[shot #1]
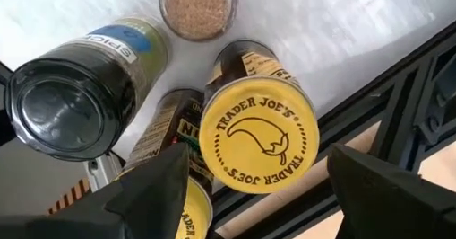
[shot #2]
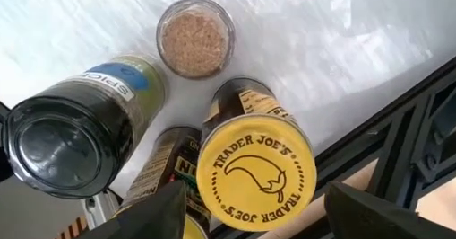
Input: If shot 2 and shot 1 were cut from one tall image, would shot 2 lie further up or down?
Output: Up.
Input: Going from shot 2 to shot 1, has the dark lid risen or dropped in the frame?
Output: Risen.
